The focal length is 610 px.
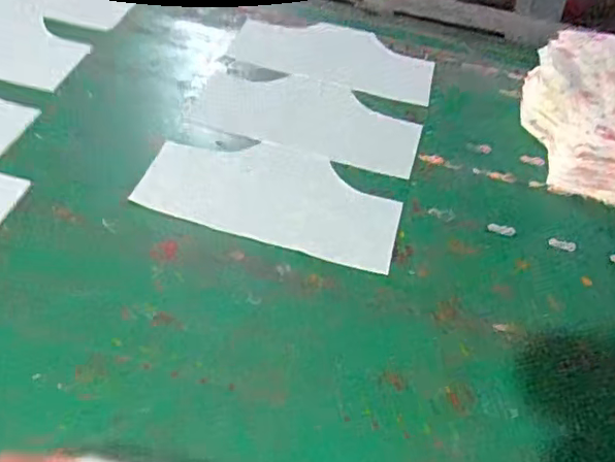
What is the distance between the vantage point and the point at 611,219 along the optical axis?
0.83 meters

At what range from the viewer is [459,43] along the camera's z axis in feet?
3.54

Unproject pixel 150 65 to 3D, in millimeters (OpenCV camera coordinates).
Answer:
(-245, -258, 955)

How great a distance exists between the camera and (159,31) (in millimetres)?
1034

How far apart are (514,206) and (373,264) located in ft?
0.79

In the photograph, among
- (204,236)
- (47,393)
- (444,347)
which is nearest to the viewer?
(47,393)

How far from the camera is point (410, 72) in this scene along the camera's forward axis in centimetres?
99.4

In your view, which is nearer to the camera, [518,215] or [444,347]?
[444,347]

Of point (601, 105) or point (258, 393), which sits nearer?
point (258, 393)

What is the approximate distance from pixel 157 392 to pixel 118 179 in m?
0.30

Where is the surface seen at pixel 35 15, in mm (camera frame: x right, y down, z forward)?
(-455, -360, 1026)

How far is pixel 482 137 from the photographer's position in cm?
91.9

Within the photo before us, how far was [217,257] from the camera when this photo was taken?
0.71m

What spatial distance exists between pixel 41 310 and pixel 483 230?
539 millimetres

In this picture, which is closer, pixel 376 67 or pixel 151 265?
pixel 151 265

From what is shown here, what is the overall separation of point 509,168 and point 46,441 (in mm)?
675

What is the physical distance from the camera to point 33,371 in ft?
1.96

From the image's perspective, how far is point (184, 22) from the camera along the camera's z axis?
1058 millimetres

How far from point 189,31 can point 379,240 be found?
0.53 meters

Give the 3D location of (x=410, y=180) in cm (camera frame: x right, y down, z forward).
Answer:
(13.8, -6.7, 82.6)

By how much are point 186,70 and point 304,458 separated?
0.62 m

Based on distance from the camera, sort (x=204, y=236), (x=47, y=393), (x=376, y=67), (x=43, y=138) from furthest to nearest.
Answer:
(x=376, y=67), (x=43, y=138), (x=204, y=236), (x=47, y=393)

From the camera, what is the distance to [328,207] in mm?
792
